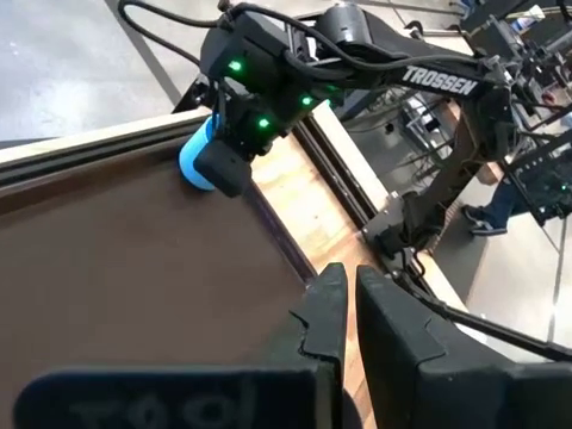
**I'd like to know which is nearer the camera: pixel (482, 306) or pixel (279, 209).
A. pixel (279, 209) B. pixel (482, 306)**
A

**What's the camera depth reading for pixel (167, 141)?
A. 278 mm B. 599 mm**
B

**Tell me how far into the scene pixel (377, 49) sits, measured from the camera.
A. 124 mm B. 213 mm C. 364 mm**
C

